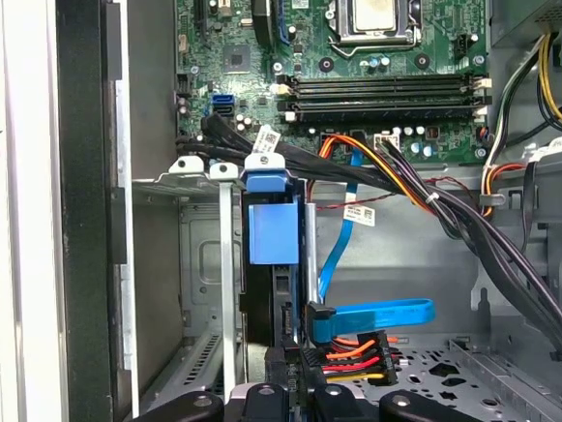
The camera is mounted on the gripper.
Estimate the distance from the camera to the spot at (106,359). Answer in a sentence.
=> The spot at (106,359) has a depth from the camera of 151 mm.
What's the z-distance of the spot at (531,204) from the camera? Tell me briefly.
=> The spot at (531,204) sits 237 mm from the camera.
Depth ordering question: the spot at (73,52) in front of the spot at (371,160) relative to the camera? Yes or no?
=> Yes.
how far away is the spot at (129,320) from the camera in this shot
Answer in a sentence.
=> In camera coordinates, the spot at (129,320) has a depth of 158 mm.
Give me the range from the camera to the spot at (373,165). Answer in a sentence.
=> The estimated depth of the spot at (373,165) from the camera is 269 mm.
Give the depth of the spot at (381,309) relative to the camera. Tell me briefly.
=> The camera depth at the spot at (381,309) is 182 mm.
